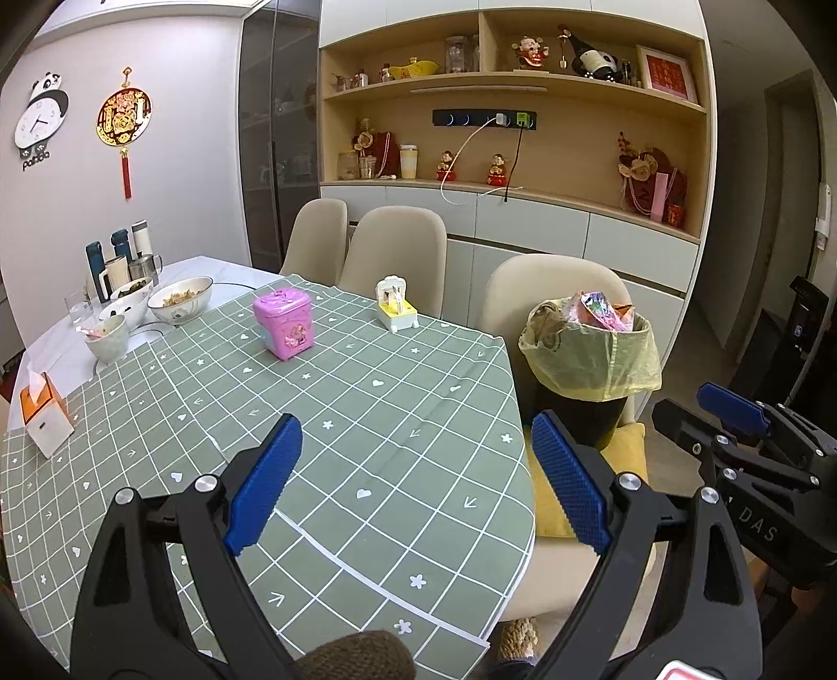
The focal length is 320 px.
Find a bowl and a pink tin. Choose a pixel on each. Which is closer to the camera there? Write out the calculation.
Bowl: pixel (187, 310), depth: about 56.9 cm
Pink tin: pixel (283, 313), depth: about 44.6 cm
Compare the depths: 44.6 < 56.9
Closer to the camera: pink tin
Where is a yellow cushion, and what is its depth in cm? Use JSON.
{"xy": [626, 449], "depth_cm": 54.4}
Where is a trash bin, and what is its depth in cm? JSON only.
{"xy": [588, 369], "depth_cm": 46.5}
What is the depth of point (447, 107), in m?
1.231
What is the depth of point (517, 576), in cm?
21.7
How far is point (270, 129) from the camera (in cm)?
147.8
